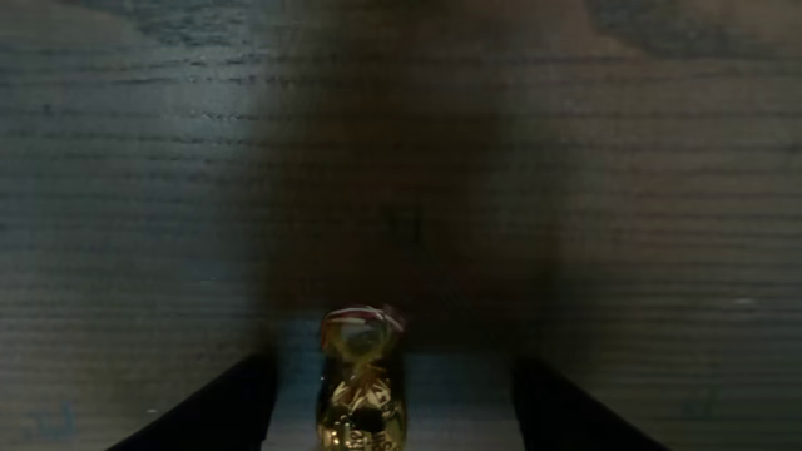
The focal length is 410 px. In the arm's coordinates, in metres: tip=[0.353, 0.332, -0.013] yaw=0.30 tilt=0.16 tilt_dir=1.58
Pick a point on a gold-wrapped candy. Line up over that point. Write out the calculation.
Gold-wrapped candy: pixel (360, 400)
Spot straight below the gripper: (399, 355)
Gap right in the image ≈ -0.009 m
Gap up in the image ≈ 0.002 m
Image right, in the arm's axes = (cos(yaw), sin(yaw)) = (cos(0.30), sin(0.30)) = (0.955, 0.296)
Image up, in the arm's axes = (-sin(yaw), cos(yaw)) = (-0.296, 0.955)
Move = gap right × image right + gap up × image up = -0.009 × (0.955, 0.296) + 0.002 × (-0.296, 0.955) = (-0.009, -0.001) m
Goal = tip + move = (0.353, 0.332) + (-0.009, -0.001) = (0.344, 0.331) m
Distance to move = √((-0.009)² + (-0.001)²) = 0.009 m
Already lined up (within 0.02 m)? 0.009 < 0.02, so yes
